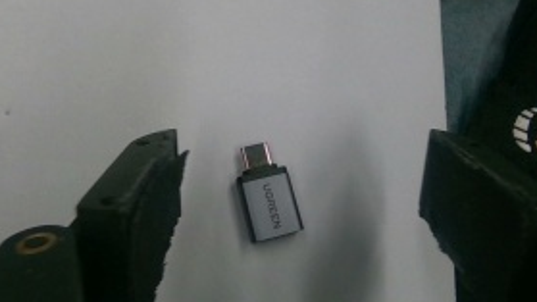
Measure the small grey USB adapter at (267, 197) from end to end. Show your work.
True span ≈ 2.6 cm
Opposite edges: (254, 144), (278, 236)
Span in pixels = √((278 − 254)² + (236 − 144)²) = 95 px
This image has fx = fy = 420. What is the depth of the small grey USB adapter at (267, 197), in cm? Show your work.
Distance from the camera = focal length × true span ÷ span in pixels = 420 × 2.6 ÷ 95 = 11.5 cm
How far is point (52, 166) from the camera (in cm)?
11.2
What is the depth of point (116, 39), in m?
0.126
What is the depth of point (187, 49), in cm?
12.8
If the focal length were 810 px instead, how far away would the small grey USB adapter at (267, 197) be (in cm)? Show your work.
Distance from the camera = focal length × true span ÷ span in pixels = 810 × 2.6 ÷ 95 = 22.2 cm
